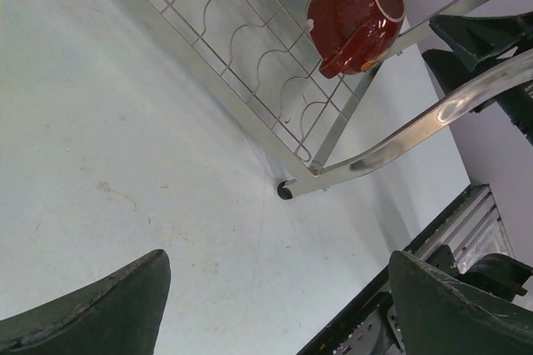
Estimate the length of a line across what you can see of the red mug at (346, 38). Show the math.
Actual size ≈ 10.3 cm
Edges: (312, 38), (395, 38)
Size in pixels = 395 − 312 = 83 px
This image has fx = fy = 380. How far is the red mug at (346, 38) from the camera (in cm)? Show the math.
Distance = focal length × actual size ÷ size in pixels = 380 × 10.3 ÷ 83 = 47.2 cm
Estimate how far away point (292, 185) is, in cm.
45.3
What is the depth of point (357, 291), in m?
0.526
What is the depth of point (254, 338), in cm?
42.4
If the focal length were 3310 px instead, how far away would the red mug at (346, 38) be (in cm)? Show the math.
Distance = focal length × actual size ÷ size in pixels = 3310 × 10.3 ÷ 83 = 410.8 cm
